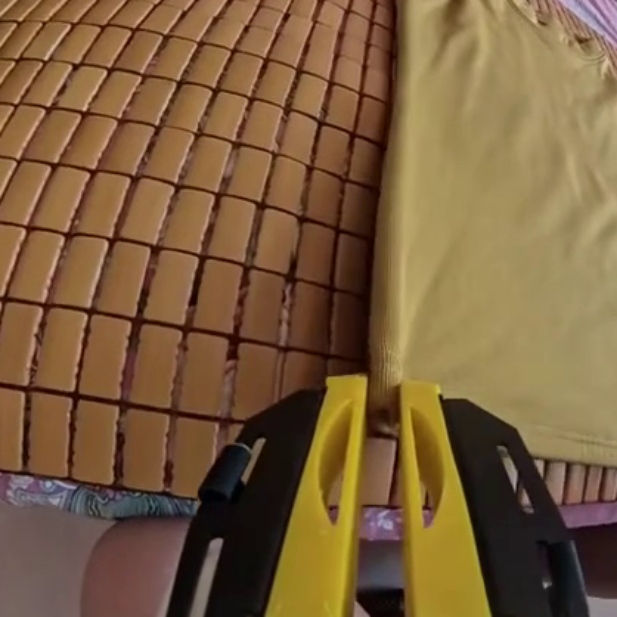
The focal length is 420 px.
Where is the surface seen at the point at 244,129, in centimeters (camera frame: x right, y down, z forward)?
(-4.2, -11.1, 25.1)

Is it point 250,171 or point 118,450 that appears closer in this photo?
point 118,450

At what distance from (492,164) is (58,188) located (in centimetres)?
30.1

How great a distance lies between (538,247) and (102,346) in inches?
11.80

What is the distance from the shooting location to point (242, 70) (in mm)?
266

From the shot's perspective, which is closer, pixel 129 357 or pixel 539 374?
pixel 129 357

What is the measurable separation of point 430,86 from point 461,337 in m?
0.218

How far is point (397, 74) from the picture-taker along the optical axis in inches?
12.20

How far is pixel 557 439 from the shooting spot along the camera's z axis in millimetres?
241

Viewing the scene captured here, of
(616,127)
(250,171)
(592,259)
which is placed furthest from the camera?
(616,127)

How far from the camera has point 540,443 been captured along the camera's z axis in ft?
0.769

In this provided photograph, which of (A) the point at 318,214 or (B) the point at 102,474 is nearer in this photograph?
(B) the point at 102,474

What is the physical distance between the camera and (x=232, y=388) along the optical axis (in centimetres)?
20.0

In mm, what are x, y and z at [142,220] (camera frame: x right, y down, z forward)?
(-88, -48, 215)

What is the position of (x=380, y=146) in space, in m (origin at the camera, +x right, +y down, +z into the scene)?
(0.047, -0.116, 0.284)

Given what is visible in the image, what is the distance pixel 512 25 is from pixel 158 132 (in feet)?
1.432

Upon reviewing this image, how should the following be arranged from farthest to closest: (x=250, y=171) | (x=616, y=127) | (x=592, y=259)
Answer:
1. (x=616, y=127)
2. (x=592, y=259)
3. (x=250, y=171)

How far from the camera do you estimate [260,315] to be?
0.704 feet

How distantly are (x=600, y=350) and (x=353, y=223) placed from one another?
223 millimetres

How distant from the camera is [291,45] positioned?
28.9 centimetres

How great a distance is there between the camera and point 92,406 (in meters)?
0.180

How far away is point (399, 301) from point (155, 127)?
17.9 cm

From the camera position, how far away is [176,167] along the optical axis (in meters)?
0.230
